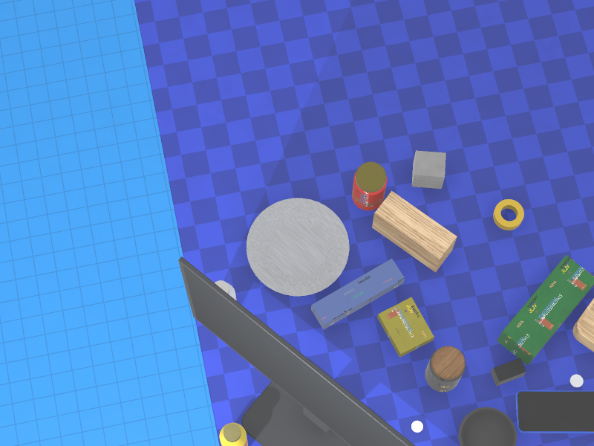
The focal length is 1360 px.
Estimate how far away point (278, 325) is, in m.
2.518
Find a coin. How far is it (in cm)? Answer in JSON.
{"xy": [576, 380], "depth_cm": 248.4}
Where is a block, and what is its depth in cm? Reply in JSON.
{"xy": [508, 372], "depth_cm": 245.1}
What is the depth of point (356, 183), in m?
2.510
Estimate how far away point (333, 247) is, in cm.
255.9
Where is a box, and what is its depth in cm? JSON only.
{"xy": [405, 327], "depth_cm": 249.0}
